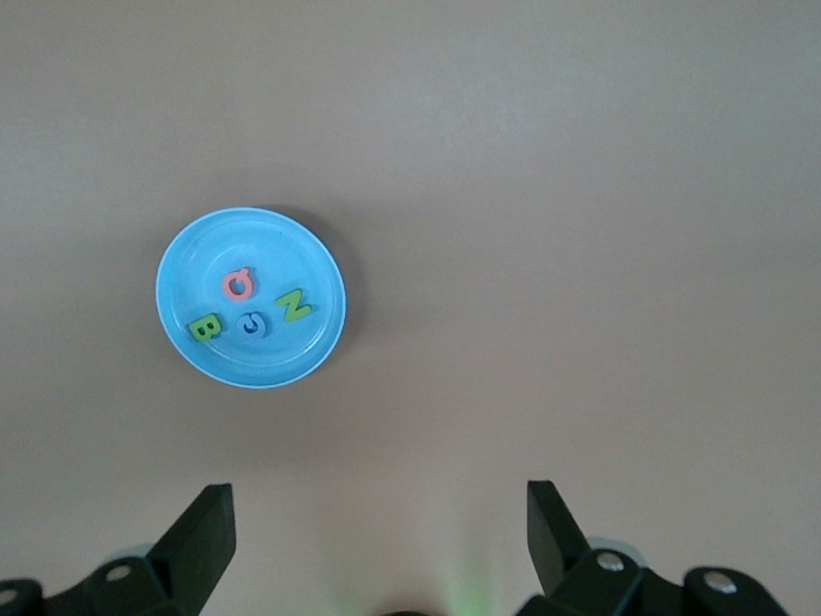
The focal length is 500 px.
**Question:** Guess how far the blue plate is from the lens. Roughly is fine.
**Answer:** ~533 millimeters

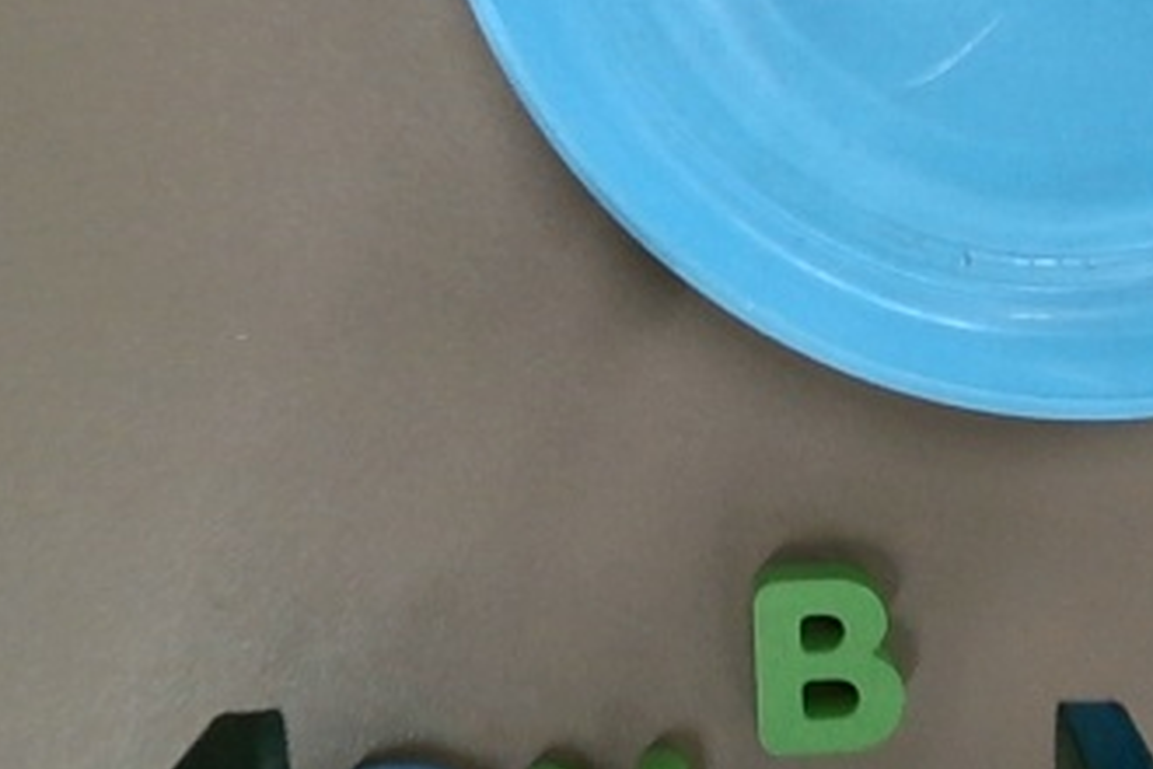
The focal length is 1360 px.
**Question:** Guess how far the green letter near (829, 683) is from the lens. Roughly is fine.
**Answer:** ~234 millimeters

